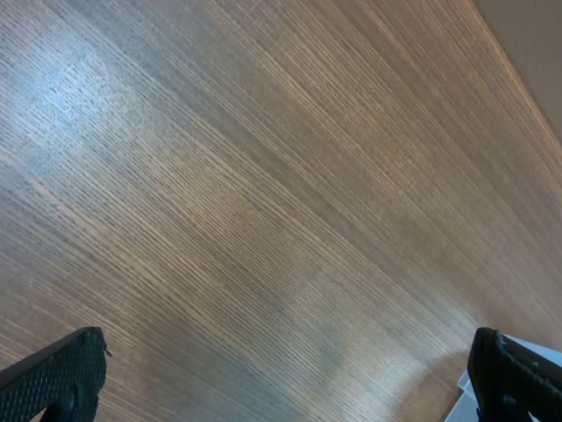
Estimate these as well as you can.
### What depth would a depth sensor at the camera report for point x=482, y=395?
about 3.5 in

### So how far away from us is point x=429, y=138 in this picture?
about 13.6 in

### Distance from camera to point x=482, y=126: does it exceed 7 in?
yes

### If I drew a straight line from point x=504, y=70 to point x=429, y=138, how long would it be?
about 4.5 in

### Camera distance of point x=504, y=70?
about 14.6 in

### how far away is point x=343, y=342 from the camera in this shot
about 13.0 in

